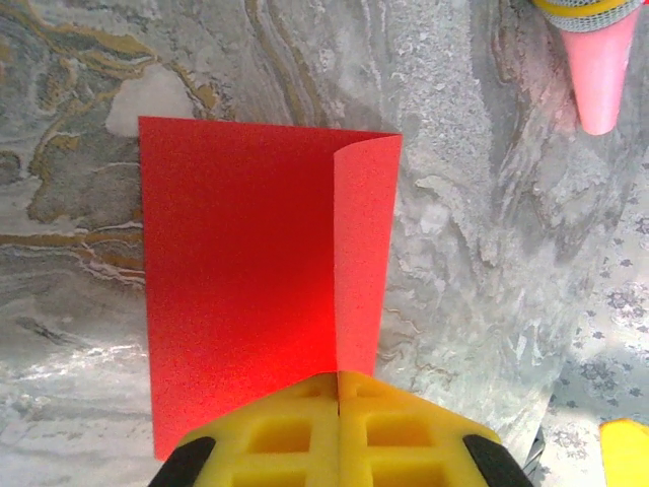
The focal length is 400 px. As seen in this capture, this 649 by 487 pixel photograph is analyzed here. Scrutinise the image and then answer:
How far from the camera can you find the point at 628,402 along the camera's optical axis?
57.2 cm

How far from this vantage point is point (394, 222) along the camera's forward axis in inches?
6.59

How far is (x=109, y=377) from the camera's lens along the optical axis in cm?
10.1

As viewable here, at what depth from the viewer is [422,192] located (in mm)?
175

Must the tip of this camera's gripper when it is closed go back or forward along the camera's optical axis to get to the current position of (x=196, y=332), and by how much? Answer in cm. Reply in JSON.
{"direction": "forward", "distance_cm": 2.1}

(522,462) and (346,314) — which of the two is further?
(522,462)

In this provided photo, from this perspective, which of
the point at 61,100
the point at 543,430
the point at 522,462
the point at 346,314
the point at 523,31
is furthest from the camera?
the point at 543,430

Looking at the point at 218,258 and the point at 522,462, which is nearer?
the point at 218,258

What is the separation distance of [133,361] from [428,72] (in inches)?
5.58

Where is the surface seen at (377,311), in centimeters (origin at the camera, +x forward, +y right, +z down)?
(17.1, 2.1, 2.9)

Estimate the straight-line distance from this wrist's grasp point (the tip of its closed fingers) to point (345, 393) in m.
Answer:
0.017

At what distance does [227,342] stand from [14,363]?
5.3 cm

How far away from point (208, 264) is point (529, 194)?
23.1 centimetres

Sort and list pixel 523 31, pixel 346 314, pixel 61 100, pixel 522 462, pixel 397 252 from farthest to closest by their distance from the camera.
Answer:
1. pixel 522 462
2. pixel 523 31
3. pixel 397 252
4. pixel 346 314
5. pixel 61 100

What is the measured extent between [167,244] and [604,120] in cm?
29.7

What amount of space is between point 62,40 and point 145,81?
0.053 feet

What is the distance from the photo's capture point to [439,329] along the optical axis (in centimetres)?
22.8

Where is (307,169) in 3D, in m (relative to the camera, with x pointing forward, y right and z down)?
(0.121, -0.007, -0.023)

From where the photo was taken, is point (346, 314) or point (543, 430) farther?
point (543, 430)

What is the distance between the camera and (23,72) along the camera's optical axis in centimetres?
7.3

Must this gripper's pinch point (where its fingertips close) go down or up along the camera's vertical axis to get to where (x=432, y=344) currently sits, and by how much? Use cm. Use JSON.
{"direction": "down", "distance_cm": 2.2}

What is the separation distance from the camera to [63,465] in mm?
99

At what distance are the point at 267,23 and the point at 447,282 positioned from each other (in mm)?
162

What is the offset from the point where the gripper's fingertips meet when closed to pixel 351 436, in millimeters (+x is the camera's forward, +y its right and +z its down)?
(-30, 2, -4)

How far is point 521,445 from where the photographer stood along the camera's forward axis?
501mm

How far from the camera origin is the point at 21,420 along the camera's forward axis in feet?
0.294

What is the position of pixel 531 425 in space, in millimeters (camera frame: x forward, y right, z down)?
(505, 260, 233)
